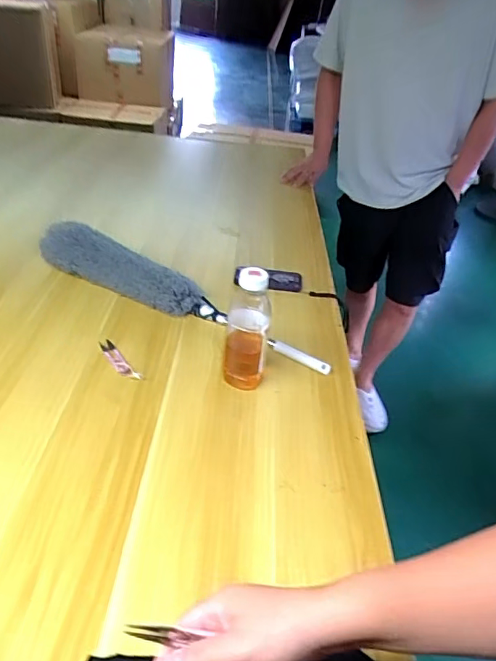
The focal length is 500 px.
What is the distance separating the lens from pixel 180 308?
0.955 metres

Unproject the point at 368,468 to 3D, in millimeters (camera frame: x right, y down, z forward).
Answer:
(174, 199, 718)

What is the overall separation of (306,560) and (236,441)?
0.184 metres

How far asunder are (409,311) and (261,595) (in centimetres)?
145.8

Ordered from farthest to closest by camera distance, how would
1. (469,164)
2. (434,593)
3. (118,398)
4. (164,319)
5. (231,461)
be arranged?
1. (469,164)
2. (164,319)
3. (118,398)
4. (231,461)
5. (434,593)

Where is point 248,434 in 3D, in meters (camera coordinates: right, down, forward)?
(0.001, 0.152, 0.729)

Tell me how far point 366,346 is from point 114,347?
4.033 feet

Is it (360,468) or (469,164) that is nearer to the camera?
(360,468)

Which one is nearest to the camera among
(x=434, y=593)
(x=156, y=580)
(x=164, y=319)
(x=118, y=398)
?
(x=434, y=593)

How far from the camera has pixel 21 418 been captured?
728 millimetres

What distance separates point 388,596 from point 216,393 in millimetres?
479

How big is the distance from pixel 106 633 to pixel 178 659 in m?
0.216

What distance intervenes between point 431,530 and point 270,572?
121.0 centimetres

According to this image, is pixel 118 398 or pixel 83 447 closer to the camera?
pixel 83 447

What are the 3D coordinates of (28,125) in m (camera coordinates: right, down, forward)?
(-0.762, -0.712, 1.732)

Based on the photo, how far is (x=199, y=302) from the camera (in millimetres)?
961

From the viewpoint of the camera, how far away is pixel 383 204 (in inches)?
66.43

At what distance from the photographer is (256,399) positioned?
801mm

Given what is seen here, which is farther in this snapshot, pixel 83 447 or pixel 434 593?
pixel 83 447

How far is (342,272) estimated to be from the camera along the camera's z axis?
6.047 ft

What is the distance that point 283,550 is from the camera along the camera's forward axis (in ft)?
2.009

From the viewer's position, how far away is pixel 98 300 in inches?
39.16

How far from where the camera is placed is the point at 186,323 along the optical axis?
927mm
